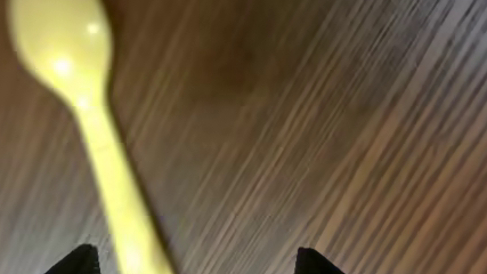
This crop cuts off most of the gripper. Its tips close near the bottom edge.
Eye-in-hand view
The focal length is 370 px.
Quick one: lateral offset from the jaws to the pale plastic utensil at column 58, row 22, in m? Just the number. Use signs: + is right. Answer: -0.048
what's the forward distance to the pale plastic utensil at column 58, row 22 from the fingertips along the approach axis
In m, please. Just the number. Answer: 0.060
